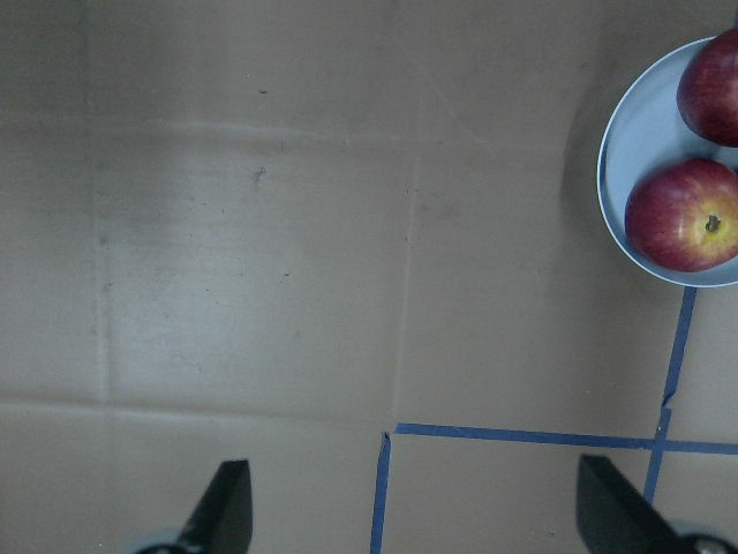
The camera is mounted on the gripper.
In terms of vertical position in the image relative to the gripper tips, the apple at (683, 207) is further up.
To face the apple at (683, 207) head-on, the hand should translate 192mm to the right and 85mm up.
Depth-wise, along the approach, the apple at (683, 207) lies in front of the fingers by 204mm.
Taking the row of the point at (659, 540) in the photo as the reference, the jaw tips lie above it.
